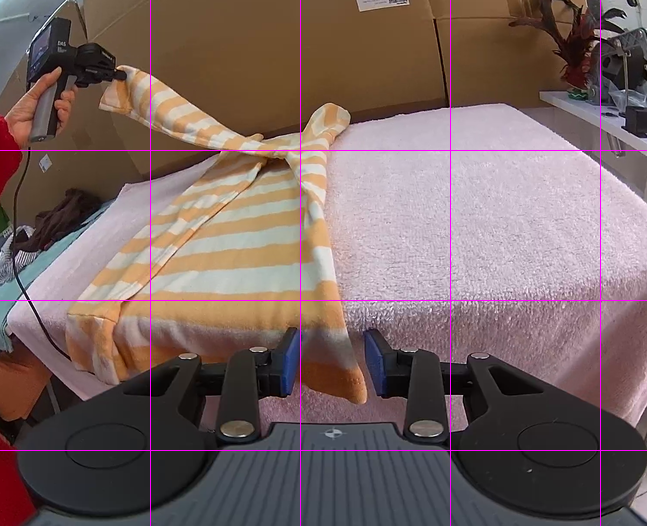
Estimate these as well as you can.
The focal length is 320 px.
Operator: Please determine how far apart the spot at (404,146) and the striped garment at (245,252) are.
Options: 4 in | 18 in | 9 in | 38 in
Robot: 9 in
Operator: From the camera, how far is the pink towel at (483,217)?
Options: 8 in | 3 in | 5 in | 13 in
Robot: 8 in
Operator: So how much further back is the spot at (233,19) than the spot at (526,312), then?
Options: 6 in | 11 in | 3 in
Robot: 11 in
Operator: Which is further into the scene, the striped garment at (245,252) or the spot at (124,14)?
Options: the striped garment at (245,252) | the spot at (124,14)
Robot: the spot at (124,14)
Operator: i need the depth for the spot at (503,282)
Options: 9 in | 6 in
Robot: 6 in
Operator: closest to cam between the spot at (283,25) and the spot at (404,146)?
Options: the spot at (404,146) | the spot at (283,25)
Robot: the spot at (404,146)
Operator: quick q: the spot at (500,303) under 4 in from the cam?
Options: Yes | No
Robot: No
